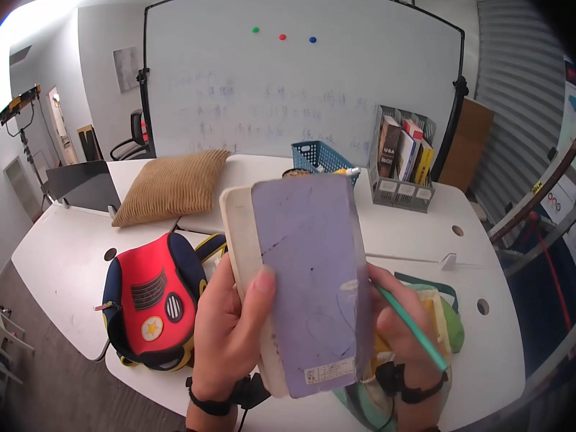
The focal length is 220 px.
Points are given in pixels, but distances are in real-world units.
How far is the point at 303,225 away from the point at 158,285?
0.44 meters

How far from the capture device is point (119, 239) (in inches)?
23.38

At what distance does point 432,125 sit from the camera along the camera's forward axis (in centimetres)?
66.1

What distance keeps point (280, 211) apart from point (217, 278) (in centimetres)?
7.1

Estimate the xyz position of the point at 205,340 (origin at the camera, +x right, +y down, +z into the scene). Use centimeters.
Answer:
(-6.3, 9.6, 14.2)

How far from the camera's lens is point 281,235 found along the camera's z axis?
0.17 m

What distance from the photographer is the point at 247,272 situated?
16.3 cm

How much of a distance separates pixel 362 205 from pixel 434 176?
0.44m

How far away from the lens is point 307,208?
174 mm

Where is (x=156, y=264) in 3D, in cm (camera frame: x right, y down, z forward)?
(-32.5, 11.9, 47.0)

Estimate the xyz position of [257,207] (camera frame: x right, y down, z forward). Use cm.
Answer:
(-2.3, -0.7, 16.6)

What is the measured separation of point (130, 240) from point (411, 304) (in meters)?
0.77

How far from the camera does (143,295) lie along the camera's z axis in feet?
1.35

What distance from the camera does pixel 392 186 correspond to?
689 mm

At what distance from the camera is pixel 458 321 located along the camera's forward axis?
1.118 feet

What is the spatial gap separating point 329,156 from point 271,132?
0.901 ft

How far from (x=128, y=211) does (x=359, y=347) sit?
753mm

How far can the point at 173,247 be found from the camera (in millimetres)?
441
